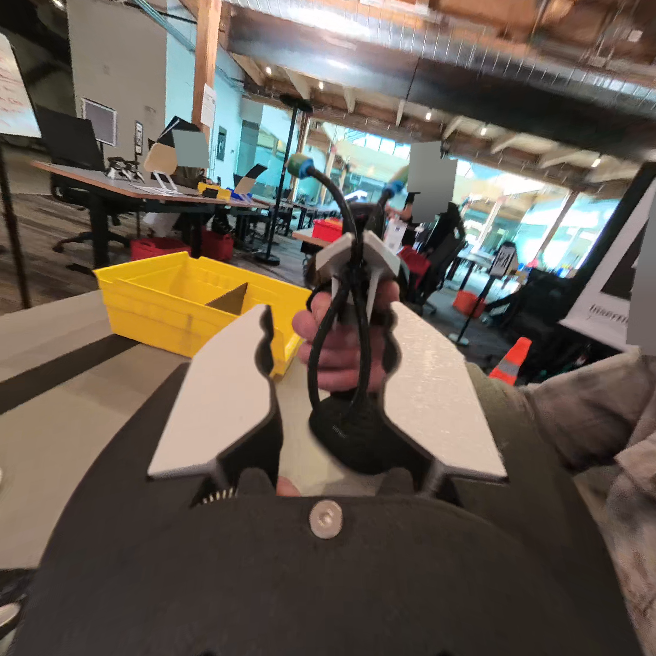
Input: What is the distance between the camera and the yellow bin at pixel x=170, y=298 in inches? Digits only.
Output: 15.0
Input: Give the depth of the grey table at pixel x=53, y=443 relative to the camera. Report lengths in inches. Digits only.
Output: 10.6
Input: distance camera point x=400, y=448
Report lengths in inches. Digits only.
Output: 2.6
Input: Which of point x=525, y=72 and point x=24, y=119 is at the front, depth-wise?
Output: point x=24, y=119
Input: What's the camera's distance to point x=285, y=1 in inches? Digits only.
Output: 112.1
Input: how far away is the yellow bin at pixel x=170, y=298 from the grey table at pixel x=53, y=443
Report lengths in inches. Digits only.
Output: 7.8
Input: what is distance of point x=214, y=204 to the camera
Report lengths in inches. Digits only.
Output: 109.2
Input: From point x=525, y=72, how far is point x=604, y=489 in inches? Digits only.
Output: 160.8
